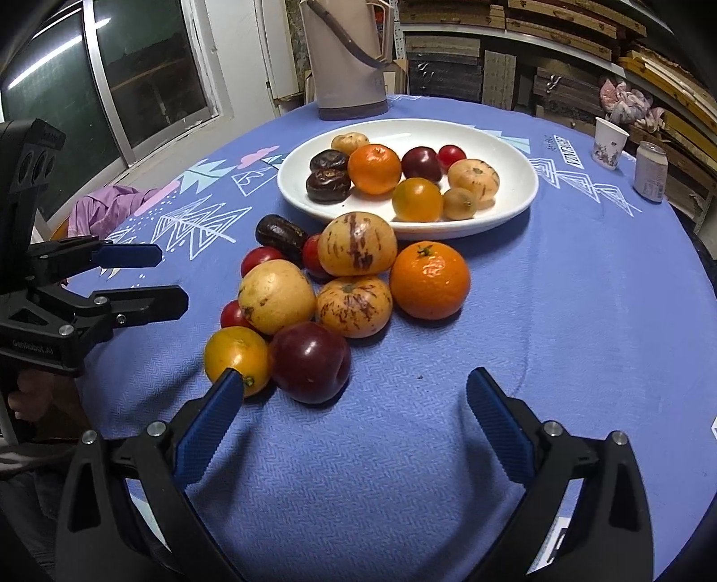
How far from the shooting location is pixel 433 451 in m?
0.109

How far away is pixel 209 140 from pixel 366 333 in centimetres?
147.7

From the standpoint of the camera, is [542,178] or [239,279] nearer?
[239,279]

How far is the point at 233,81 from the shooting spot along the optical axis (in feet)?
3.365

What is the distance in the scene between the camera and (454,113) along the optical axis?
1.481 ft

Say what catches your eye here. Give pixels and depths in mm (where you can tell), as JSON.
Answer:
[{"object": "tall beige thermos", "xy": [347, 54]}, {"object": "dark plum", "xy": [310, 361], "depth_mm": 114}, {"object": "purple cloth", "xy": [108, 206]}, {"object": "white plate", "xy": [502, 148], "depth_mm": 249}, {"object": "yellow tomato", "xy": [235, 358], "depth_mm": 120}]

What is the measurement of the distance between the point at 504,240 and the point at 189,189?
0.436 meters

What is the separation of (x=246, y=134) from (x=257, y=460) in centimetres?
61.8

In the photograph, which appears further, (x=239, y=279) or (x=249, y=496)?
(x=239, y=279)

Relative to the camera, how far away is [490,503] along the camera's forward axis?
0.281 feet

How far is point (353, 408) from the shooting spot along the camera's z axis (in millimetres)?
129

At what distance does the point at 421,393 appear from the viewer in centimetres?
13.0

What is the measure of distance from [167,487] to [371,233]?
0.427 feet

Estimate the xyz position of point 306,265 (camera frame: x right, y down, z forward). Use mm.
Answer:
(-32, -19, 179)

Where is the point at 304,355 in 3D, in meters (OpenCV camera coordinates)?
(-0.021, 0.026, 0.115)

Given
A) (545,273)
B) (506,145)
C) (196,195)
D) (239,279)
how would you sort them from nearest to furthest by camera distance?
(545,273) < (239,279) < (506,145) < (196,195)

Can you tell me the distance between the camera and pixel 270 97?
1258 mm

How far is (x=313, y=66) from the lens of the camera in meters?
0.425
